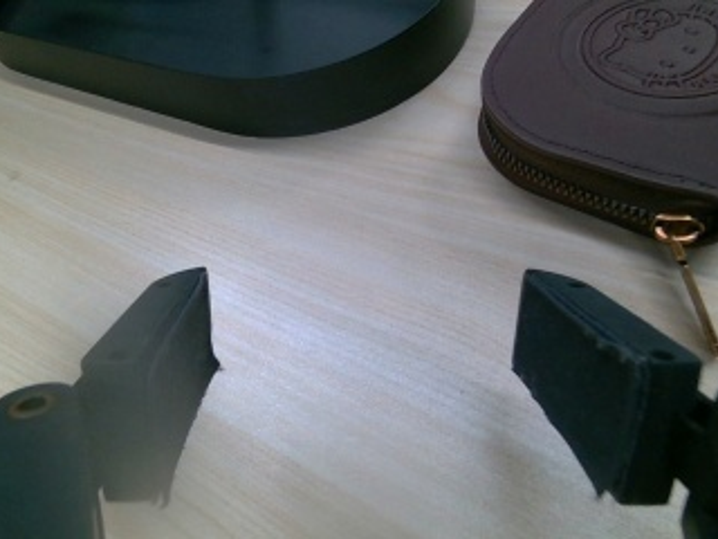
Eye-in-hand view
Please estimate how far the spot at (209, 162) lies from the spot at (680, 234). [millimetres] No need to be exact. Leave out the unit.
160
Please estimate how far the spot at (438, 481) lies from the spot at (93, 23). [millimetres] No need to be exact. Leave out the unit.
291
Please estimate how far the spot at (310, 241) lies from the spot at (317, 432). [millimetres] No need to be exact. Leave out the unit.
64
